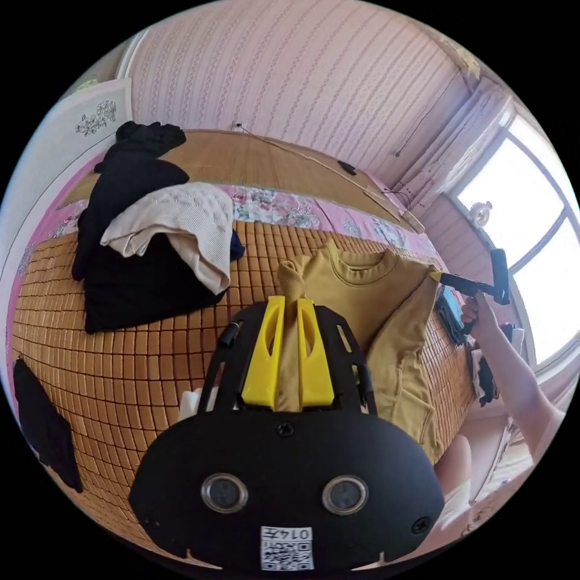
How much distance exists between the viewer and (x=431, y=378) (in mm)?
398

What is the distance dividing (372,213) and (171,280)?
0.929 metres

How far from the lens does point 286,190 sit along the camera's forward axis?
58.0 centimetres

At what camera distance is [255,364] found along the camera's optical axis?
0.073m

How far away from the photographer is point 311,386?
64 millimetres

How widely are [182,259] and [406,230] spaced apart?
3.898ft

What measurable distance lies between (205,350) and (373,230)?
0.770 m

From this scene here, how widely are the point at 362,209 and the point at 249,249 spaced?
0.676m

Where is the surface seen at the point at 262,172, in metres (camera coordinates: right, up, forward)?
(-0.131, 0.527, 0.606)

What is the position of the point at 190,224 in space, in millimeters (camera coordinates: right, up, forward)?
(-157, 110, 219)

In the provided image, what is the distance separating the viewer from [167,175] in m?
0.250

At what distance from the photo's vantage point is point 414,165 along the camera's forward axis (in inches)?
49.46

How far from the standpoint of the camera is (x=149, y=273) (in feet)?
0.710

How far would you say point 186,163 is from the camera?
0.485 metres

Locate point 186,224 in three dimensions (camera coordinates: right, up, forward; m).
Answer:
(-0.161, 0.109, 0.215)

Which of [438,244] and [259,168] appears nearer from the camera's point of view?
[259,168]

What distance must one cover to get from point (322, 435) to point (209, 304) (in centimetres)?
28.2

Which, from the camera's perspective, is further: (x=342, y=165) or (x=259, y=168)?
(x=342, y=165)

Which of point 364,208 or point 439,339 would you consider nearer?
point 439,339

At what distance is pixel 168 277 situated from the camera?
0.766 feet

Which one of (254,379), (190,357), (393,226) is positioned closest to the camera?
(254,379)

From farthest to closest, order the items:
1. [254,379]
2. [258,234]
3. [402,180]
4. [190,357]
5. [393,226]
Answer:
[402,180] > [393,226] > [258,234] > [190,357] > [254,379]

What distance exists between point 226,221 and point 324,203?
487 mm
